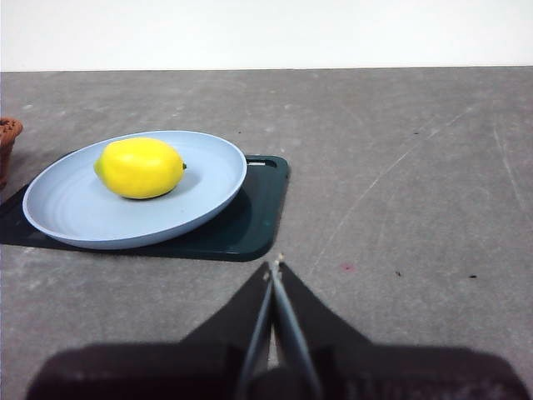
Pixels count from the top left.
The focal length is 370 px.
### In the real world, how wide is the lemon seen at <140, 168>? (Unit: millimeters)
It measures about 75 mm.

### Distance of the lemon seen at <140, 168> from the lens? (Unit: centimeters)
Estimated at 33.0 cm.

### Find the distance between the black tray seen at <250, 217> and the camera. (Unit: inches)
The camera is 13.3 in from the black tray seen at <250, 217>.

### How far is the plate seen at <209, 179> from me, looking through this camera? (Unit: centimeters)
It's 37.8 cm away.

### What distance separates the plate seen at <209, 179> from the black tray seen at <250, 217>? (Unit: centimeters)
Roughly 6.9 cm in a straight line.

